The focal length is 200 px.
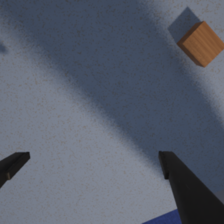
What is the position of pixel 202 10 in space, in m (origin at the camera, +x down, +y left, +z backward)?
(-0.086, -0.076, -0.161)

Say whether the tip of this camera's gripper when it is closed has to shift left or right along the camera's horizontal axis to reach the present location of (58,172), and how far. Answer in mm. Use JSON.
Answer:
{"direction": "left", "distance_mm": 49}

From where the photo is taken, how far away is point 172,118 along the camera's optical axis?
195 mm

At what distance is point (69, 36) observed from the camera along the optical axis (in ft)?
0.58

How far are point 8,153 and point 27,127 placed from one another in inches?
1.54

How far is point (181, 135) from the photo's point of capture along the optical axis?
20.0 centimetres

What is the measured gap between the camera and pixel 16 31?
7.00 inches

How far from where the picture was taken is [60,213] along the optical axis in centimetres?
24.3

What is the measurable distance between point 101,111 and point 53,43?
7.6 centimetres

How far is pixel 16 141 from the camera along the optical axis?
0.21 m

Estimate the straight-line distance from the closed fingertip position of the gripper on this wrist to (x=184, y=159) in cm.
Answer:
13.4

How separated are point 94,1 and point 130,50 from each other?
0.05m

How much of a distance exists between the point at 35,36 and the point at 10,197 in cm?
18.4

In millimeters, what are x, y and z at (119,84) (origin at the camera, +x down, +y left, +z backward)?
(-26, -8, -187)

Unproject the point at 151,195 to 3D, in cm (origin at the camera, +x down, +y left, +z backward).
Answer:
(9.8, -4.7, -22.7)

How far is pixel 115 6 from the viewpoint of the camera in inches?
6.51

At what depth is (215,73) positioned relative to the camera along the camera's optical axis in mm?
177

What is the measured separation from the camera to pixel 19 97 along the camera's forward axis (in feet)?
0.65

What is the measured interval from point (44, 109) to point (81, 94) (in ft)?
0.13

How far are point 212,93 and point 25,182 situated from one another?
0.22m
